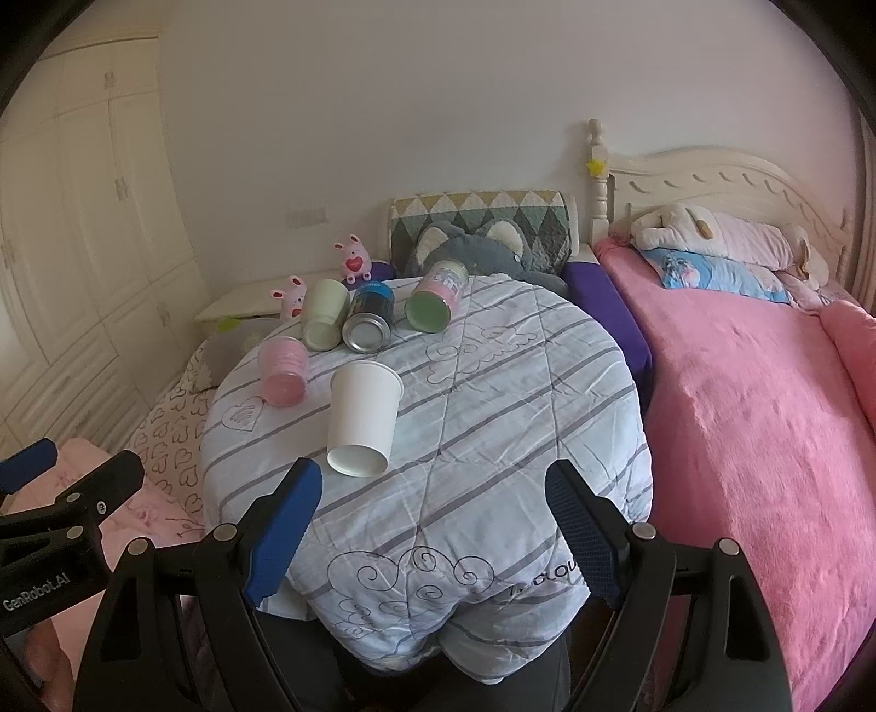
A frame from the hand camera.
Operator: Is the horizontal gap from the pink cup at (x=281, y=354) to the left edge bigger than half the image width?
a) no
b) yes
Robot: a)
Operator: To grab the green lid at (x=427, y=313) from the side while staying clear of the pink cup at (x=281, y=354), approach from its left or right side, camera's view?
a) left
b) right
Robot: b)
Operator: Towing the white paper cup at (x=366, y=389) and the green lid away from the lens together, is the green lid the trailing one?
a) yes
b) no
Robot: b)
